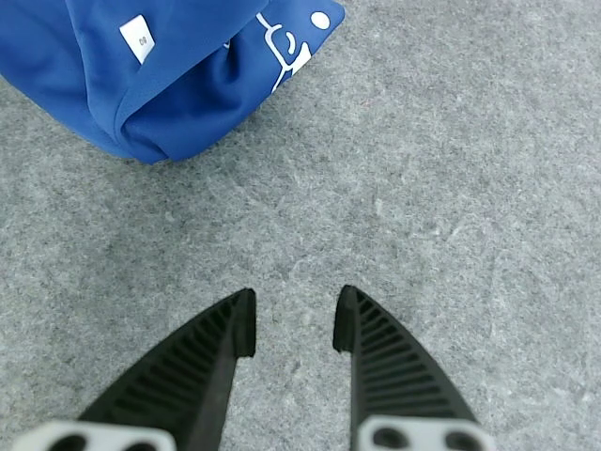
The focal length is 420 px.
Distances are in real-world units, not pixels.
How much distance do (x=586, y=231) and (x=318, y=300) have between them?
6.93 inches

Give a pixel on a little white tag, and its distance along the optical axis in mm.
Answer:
[137,36], 194 mm

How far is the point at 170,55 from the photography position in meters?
0.20

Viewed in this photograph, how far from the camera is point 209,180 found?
0.785ft

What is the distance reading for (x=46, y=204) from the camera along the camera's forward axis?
225 millimetres

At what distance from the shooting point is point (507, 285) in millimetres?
255

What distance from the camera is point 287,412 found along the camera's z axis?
22.6cm

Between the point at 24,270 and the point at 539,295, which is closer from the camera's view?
the point at 24,270

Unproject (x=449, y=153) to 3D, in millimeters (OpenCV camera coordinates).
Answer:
(88, -44, 263)

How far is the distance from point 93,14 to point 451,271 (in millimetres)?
227

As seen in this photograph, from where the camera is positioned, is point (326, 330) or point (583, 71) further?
point (583, 71)

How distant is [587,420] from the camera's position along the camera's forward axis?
9.74 inches

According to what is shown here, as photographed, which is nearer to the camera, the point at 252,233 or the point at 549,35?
the point at 252,233

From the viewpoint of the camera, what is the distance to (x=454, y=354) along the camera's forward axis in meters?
0.24

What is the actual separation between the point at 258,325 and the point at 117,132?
0.12m

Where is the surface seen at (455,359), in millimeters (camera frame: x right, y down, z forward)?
(85, 76, 242)

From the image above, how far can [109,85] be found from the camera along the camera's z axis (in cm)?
19.4

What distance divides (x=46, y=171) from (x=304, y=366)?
0.571 ft
